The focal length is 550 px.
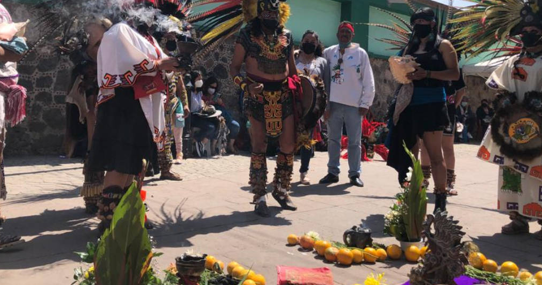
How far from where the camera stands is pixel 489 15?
5178 mm

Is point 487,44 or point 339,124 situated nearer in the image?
point 487,44

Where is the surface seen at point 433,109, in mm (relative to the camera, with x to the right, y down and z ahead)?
(1599, -320, 5326)

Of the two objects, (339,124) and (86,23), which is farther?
(339,124)

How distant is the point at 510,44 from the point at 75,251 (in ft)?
16.0

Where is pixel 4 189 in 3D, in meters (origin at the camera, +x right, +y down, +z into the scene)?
(-2.12, 0.37, 4.40)

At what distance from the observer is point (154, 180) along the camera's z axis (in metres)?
7.34

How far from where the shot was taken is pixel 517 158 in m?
4.78

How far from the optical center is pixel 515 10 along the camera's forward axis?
4974 millimetres

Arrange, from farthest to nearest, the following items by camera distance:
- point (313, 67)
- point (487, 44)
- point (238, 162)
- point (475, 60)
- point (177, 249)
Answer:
point (475, 60) > point (238, 162) > point (313, 67) > point (487, 44) > point (177, 249)

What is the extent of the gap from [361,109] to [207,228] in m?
3.42

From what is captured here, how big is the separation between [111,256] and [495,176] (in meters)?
7.74

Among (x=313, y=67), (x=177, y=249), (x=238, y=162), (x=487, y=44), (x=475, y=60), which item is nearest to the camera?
(x=177, y=249)

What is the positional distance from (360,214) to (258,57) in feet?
6.22

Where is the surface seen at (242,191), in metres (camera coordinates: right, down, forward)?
(-0.36, 0.60, 6.79)

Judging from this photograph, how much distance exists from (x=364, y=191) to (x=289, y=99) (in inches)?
79.0

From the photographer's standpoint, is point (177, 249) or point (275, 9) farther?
point (275, 9)

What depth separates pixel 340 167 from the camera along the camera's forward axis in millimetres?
9362

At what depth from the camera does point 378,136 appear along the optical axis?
38.6 ft

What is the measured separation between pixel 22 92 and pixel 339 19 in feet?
39.4

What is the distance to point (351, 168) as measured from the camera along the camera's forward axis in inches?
296

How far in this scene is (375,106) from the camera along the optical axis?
15.8 m

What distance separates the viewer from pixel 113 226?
8.04 ft
